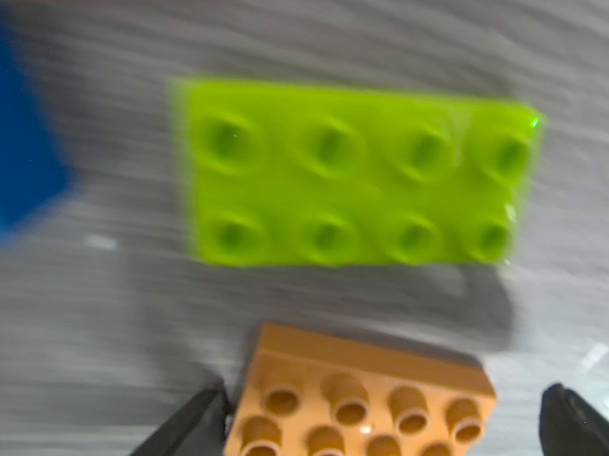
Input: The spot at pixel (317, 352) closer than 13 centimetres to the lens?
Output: yes
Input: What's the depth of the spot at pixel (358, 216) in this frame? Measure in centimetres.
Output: about 6.8 centimetres
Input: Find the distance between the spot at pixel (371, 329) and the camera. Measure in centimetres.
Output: about 9.3 centimetres
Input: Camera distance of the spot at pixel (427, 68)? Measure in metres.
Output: about 0.067 metres
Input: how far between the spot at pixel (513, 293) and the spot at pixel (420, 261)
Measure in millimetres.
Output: about 38 millimetres
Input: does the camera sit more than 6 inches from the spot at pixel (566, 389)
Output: no
